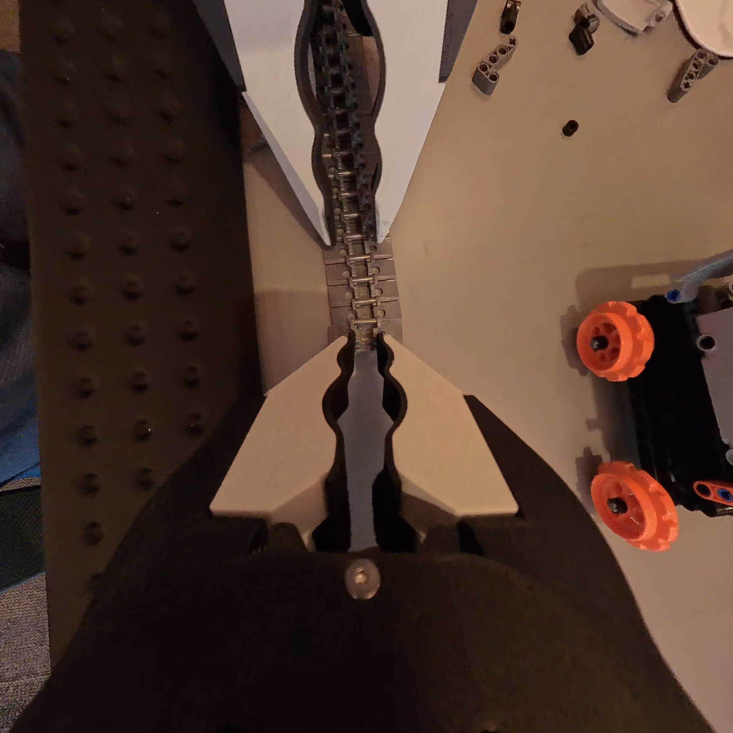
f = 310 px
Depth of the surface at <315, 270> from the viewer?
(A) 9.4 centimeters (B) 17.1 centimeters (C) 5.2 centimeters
(B)

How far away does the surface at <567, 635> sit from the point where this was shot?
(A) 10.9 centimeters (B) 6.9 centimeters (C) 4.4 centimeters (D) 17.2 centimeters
(C)

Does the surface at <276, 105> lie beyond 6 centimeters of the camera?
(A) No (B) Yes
(B)

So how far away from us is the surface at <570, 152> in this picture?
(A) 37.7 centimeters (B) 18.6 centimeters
(B)

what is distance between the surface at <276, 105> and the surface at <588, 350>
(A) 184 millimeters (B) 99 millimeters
(A)

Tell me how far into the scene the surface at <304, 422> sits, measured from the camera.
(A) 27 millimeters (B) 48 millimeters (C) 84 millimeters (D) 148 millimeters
(C)

